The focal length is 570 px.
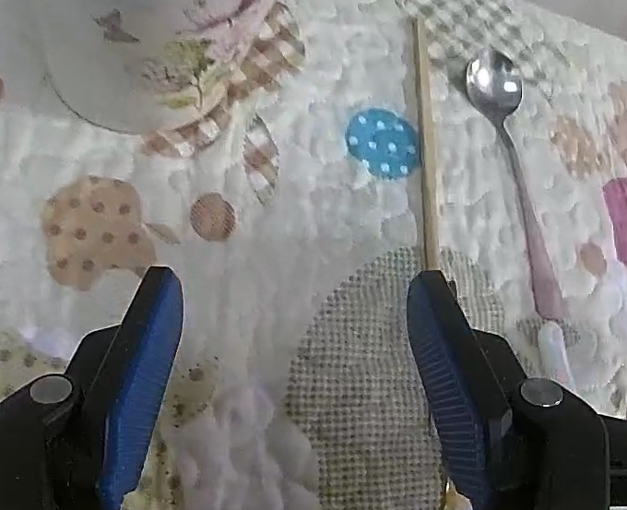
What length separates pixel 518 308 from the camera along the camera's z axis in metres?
0.257

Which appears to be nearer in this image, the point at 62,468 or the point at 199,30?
the point at 62,468

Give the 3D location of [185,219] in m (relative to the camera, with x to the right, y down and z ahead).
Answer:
(-0.051, -0.013, 0.223)

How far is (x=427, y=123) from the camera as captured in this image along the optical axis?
285 mm

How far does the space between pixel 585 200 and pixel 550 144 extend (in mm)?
40

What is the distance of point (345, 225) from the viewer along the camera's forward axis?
0.247 m

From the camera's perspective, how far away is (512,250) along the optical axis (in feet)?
0.887

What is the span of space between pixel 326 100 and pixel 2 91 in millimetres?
156

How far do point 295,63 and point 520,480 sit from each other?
0.248m

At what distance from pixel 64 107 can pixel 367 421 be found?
18.2 centimetres

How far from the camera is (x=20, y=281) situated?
191 mm

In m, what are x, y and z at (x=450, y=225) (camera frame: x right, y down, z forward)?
(0.065, -0.013, 0.265)

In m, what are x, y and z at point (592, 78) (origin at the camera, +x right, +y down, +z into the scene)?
(0.203, -0.118, 0.359)

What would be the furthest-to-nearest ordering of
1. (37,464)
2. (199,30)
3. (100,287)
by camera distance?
(100,287)
(199,30)
(37,464)

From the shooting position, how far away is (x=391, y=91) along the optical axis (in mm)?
290

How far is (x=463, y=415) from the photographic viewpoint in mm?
82

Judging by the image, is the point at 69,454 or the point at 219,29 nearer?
the point at 69,454

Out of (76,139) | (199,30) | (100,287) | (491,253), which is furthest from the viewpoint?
(491,253)

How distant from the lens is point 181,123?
9.33 inches

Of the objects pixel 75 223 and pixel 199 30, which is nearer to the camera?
pixel 199 30

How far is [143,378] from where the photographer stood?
8.9cm

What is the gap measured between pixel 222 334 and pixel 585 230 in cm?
20.8

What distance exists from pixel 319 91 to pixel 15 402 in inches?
9.06
